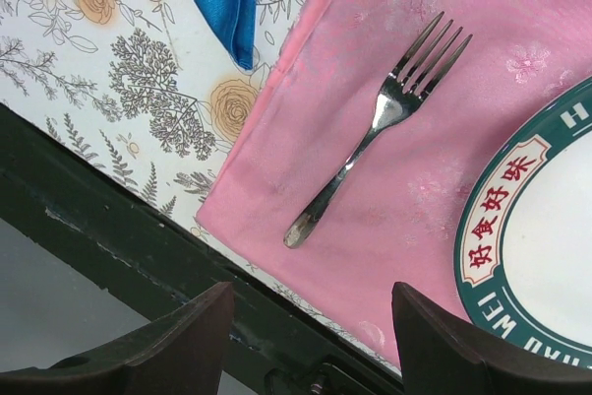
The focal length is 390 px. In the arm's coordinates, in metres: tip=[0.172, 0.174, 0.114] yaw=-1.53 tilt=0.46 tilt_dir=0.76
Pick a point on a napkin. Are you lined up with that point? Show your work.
Napkin: at (385, 231)
Spot straight below the gripper: (364, 192)
Gap right in the image ≈ 0.014 m
Gap up in the image ≈ -0.025 m
Image right, in the arm's axes = (cos(yaw), sin(yaw)) = (cos(-1.53), sin(-1.53)) = (0.041, -0.999)
Image up, in the arm's axes = (-sin(yaw), cos(yaw)) = (0.999, 0.041)
Move = gap right · image right + gap up · image up = 0.014 · (0.041, -0.999) + (-0.025) · (0.999, 0.041) = (-0.024, -0.015) m
Target = tip + move = (0.172, 0.174) + (-0.024, -0.015) = (0.148, 0.159) m
Length of the move = √((-0.024)² + (-0.015)²) = 0.028 m
Lined up (within 0.02 m)? 0.028 ≥ 0.02, so no
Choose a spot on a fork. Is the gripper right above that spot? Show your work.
Fork: at (398, 100)
Spot straight below the gripper: (364, 192)
Gap right in the image ≈ 0.014 m
Gap up in the image ≈ 0.053 m
Image right, in the arm's axes = (cos(yaw), sin(yaw)) = (cos(-1.53), sin(-1.53)) = (0.041, -0.999)
Image up, in the arm's axes = (-sin(yaw), cos(yaw)) = (0.999, 0.041)
Move = gap right · image right + gap up · image up = 0.014 · (0.041, -0.999) + 0.053 · (0.999, 0.041) = (0.054, -0.012) m
Target = tip + move = (0.172, 0.174) + (0.054, -0.012) = (0.226, 0.162) m
Length of the move = √(0.054² + (-0.012)²) = 0.055 m
Lined up (within 0.02 m)? 0.055 ≥ 0.02, so no
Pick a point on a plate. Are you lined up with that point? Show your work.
Plate: at (543, 250)
Spot straight below the gripper: (364, 192)
Gap right in the image ≈ 0.101 m
Gap up in the image ≈ -0.019 m
Image right, in the arm's axes = (cos(yaw), sin(yaw)) = (cos(-1.53), sin(-1.53)) = (0.041, -0.999)
Image up, in the arm's axes = (-sin(yaw), cos(yaw)) = (0.999, 0.041)
Move = gap right · image right + gap up · image up = 0.101 · (0.041, -0.999) + (-0.019) · (0.999, 0.041) = (-0.015, -0.102) m
Target = tip + move = (0.172, 0.174) + (-0.015, -0.102) = (0.157, 0.072) m
Length of the move = √((-0.015)² + (-0.102)²) = 0.103 m
Lined up (within 0.02 m)? 0.103 ≥ 0.02, so no
